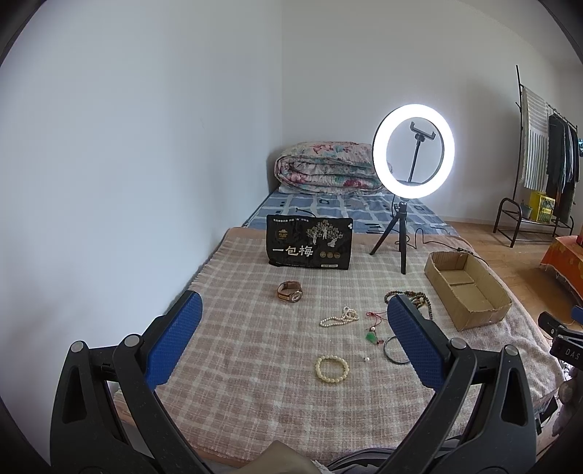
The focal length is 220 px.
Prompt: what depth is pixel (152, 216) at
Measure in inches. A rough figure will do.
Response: 17 inches

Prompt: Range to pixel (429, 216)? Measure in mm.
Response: 1054 millimeters

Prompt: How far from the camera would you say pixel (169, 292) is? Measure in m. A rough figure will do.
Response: 0.48 meters

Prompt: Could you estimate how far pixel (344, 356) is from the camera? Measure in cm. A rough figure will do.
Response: 36 centimeters

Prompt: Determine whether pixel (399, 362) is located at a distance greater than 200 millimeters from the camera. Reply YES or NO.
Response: YES

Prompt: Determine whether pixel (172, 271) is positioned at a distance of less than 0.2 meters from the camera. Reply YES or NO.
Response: NO

